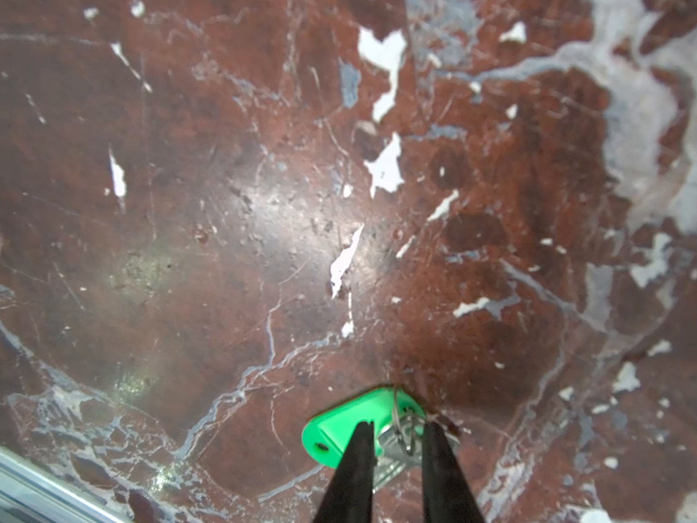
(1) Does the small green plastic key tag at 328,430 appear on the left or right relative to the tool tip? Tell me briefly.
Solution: Should be left.
